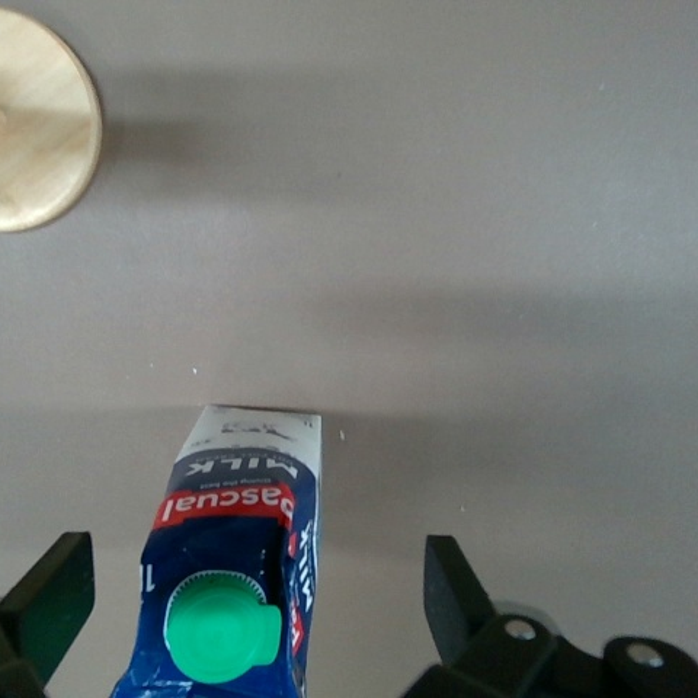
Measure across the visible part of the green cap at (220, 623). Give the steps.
Real size ≈ 3.2 cm
Edge pixels: (168, 647), (266, 603)
Apparent size = √((266 − 168)² + (647 − 603)²) = 107 px
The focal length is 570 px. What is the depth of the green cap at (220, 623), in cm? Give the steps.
Distance from the camera = focal length × real size / apparent size = 570 × 3.2 / 107 = 17.0 cm
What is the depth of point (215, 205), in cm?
34.2
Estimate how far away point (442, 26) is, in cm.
32.3
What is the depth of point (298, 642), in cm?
20.2
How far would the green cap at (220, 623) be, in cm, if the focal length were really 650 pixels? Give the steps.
Distance from the camera = focal length × real size / apparent size = 650 × 3.2 / 107 = 19.4 cm
